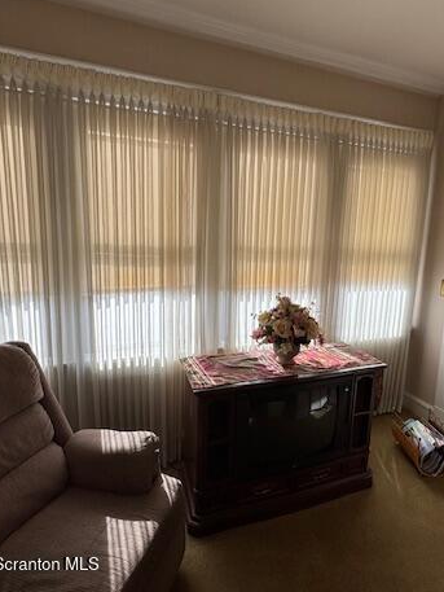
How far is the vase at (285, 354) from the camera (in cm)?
211.7
